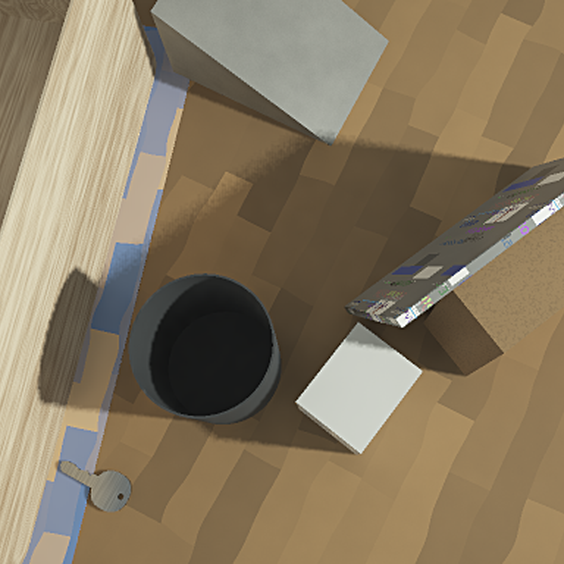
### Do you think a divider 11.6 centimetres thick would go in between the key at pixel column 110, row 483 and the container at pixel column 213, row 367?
No

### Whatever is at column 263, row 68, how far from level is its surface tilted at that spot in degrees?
30

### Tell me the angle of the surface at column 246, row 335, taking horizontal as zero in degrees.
0

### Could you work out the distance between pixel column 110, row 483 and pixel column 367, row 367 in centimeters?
18.7

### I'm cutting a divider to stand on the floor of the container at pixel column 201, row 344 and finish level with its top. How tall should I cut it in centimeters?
9.4

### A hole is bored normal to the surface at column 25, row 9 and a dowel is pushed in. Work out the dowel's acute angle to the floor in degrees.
0

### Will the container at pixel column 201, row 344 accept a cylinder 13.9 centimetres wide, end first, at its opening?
No

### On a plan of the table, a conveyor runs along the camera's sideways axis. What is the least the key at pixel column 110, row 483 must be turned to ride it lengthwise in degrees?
28

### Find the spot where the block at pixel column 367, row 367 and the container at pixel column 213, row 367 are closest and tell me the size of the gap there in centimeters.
1.8

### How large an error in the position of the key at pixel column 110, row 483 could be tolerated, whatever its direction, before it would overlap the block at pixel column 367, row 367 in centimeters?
12.0

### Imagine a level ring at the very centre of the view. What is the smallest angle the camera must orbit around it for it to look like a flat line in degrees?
76

